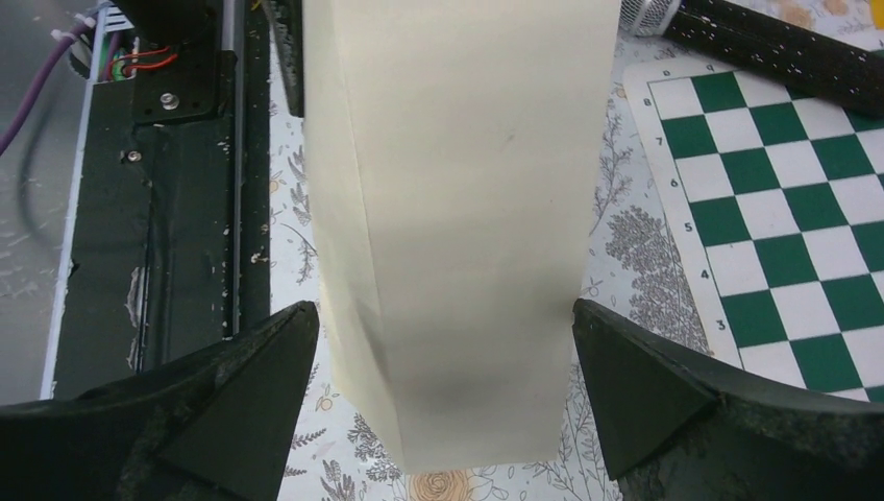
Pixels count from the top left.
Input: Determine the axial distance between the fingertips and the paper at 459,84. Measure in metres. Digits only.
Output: 0.020
